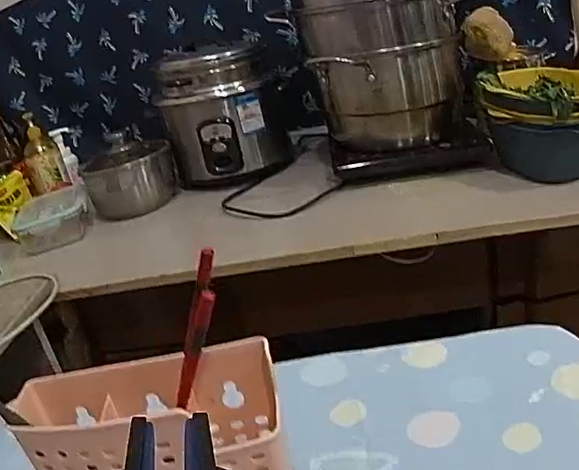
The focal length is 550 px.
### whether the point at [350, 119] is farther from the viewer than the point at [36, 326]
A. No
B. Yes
B

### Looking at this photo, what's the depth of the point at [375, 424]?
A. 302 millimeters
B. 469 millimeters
B

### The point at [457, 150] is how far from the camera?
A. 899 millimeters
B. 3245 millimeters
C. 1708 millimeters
A

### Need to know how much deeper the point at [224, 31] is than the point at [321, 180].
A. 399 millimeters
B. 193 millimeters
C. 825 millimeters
B

